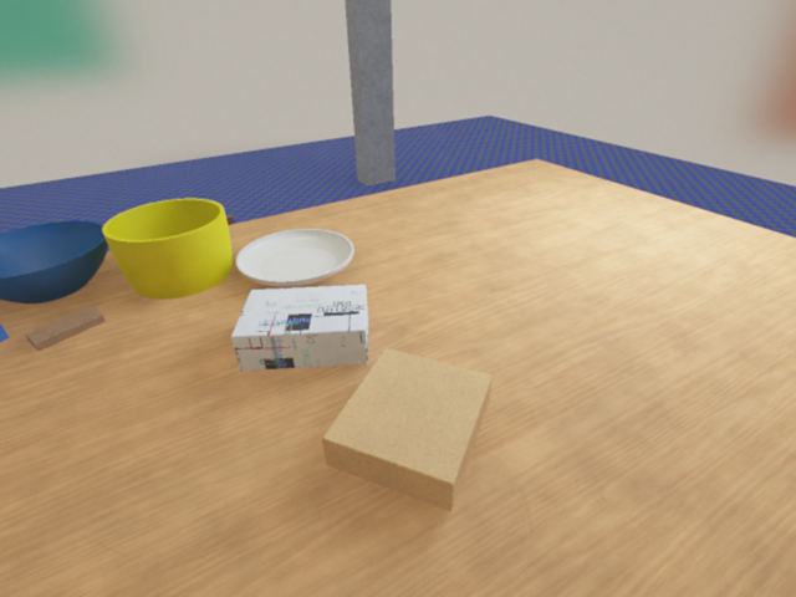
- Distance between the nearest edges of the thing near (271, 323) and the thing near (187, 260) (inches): 4.4
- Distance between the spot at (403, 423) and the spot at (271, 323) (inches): 7.2
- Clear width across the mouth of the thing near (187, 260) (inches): 5.5
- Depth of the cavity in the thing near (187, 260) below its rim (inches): 3.2
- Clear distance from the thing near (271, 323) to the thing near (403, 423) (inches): 0.9
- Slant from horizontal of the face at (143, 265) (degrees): 87
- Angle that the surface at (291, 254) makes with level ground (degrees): 1
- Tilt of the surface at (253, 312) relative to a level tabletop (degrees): 0
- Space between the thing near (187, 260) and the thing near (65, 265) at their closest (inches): 0.5
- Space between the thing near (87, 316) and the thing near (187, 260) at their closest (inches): 2.0
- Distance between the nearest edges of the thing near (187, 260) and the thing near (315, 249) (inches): 0.3
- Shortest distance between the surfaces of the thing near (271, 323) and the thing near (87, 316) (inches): 7.5
